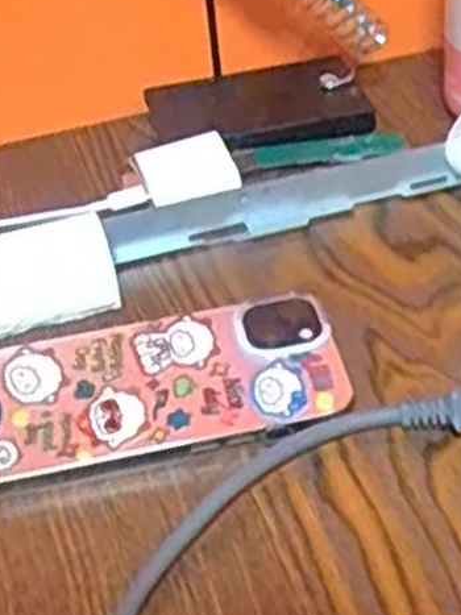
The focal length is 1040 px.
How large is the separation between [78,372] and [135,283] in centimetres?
7.0

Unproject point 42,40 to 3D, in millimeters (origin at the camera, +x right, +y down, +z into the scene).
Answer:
(-109, -155, 595)

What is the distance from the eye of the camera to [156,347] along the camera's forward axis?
0.413 m

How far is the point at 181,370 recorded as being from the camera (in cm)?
40.4

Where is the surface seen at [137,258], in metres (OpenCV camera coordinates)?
(-0.043, -0.022, 0.477)

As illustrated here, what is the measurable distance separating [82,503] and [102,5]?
345mm

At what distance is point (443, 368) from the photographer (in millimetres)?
405

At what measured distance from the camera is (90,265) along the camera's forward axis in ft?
1.424

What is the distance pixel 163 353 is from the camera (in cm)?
41.0

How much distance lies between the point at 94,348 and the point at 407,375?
125 mm

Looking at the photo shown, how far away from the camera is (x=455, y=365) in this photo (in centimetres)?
40.4

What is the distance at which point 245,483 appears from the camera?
365mm

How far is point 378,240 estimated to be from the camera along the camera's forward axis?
467 mm

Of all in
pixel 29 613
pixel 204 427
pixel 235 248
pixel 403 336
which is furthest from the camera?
pixel 235 248

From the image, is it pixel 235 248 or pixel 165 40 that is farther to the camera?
pixel 165 40

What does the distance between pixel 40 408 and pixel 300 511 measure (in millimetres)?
106

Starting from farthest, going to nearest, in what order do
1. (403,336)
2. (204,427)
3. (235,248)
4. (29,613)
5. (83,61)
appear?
(83,61), (235,248), (403,336), (204,427), (29,613)

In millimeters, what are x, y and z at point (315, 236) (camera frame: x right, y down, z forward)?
(39, -33, 475)

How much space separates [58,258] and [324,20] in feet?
0.627

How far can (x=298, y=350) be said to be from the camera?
0.405m

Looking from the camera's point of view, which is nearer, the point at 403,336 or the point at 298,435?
the point at 298,435

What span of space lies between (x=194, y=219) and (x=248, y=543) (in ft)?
0.564

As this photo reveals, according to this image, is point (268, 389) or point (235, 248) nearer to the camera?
point (268, 389)
